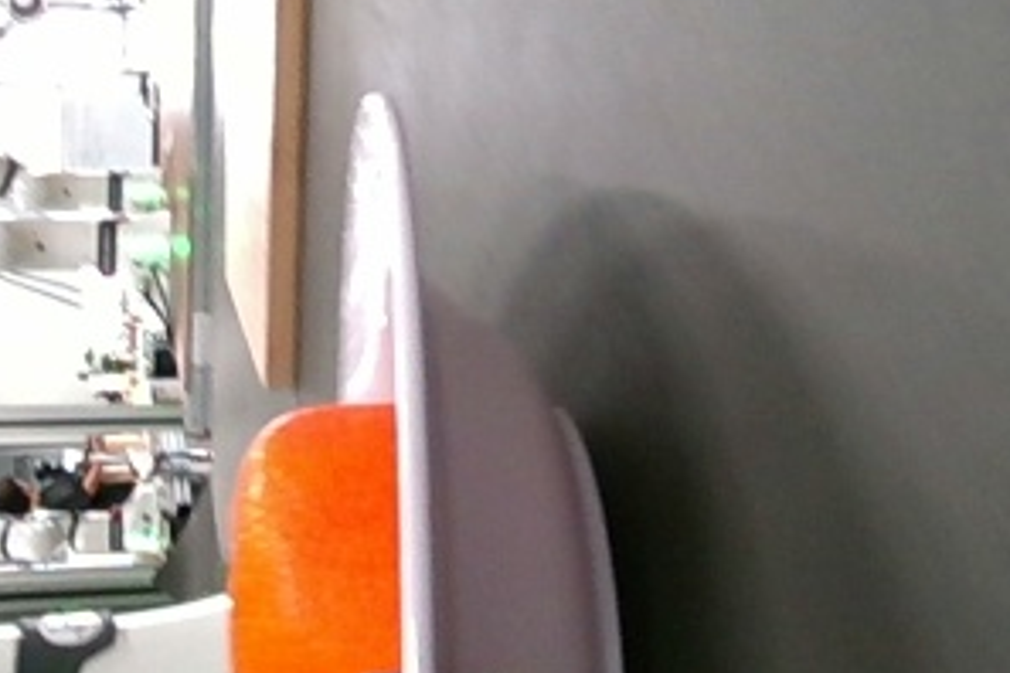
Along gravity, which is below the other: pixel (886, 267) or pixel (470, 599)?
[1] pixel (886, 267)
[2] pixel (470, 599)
[1] pixel (886, 267)
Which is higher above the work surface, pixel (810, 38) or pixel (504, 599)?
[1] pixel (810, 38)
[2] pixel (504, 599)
[2] pixel (504, 599)
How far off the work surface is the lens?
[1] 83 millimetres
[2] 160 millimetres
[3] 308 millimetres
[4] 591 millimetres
[1] 83 millimetres
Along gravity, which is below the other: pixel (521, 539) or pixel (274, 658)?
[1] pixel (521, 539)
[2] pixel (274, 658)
[1] pixel (521, 539)
